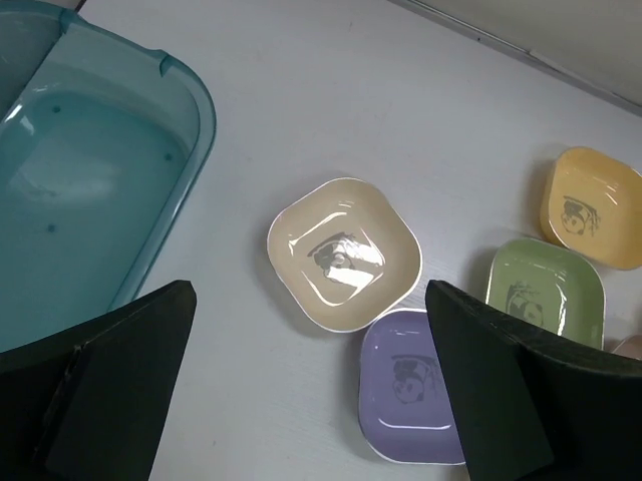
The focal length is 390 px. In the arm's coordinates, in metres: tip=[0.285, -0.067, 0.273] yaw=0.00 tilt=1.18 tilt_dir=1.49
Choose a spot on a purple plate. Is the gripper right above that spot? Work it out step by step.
Purple plate: at (406, 421)
Where the gripper would land: (270, 334)
Offset right in the image: about 0.141 m
Offset up in the image: about -0.088 m
Image right, in the arm's axes = (cos(yaw), sin(yaw)) = (cos(0.00), sin(0.00)) = (1.000, 0.000)
Image up, in the arm's axes = (-sin(yaw), cos(yaw)) = (0.000, 1.000)
Move = offset right * image right + offset up * image up = 0.141 * (1.000, 0.000) + (-0.088) * (0.000, 1.000) = (0.141, -0.088) m
Goal = tip + move = (0.285, -0.067) + (0.141, -0.088) = (0.426, -0.155) m
Length of the move = sqrt(0.141^2 + (-0.088)^2) = 0.166 m
Lined up (within 0.02 m)? 0.166 >= 0.02, so no
